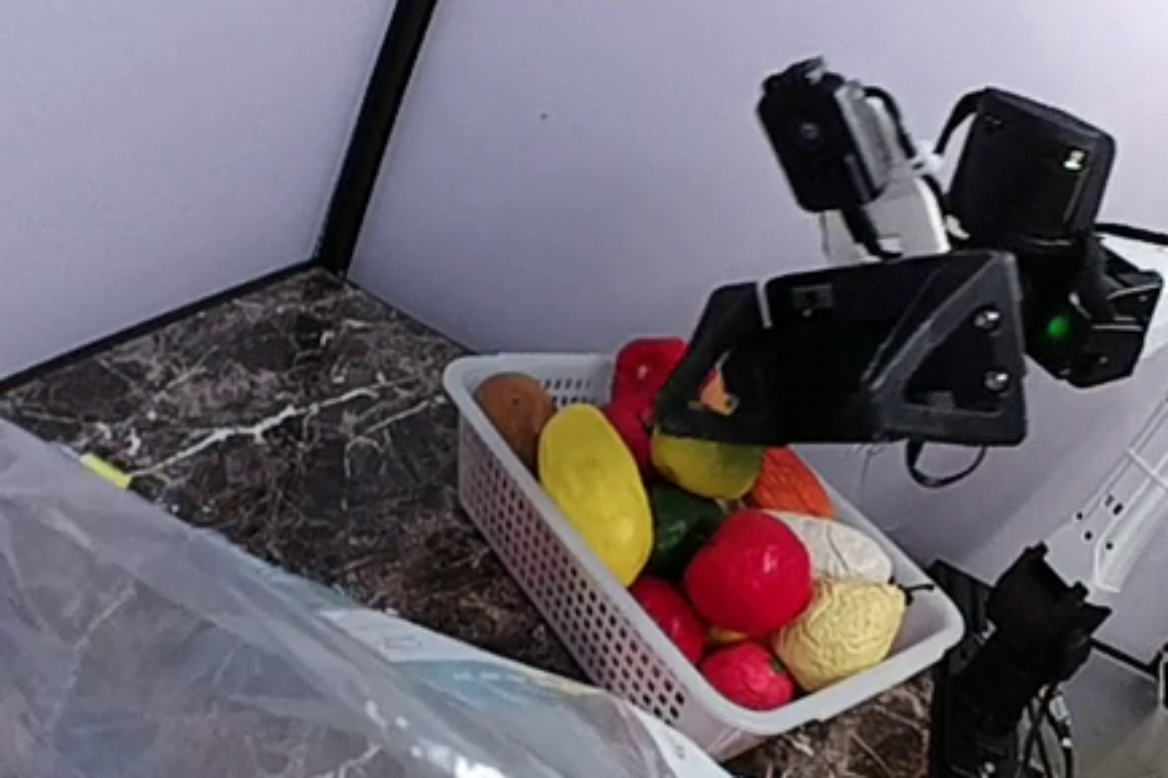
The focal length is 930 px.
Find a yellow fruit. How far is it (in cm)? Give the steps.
Position in the image: (588, 472)
Opposite edges: (553, 418), (647, 559)
Apparent size = √((647 − 553)² + (559 − 418)²) = 169 px
Physical size ≈ 10.3 cm
Distance = focal length × physical size / apparent size = 930 × 10.3 / 169 = 56.7 cm
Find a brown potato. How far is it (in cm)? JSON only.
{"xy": [518, 405], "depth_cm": 61.6}
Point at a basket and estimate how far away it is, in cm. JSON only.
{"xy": [625, 652], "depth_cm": 51.5}
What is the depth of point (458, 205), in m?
0.941
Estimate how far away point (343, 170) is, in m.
0.932
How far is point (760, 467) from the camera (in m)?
0.605
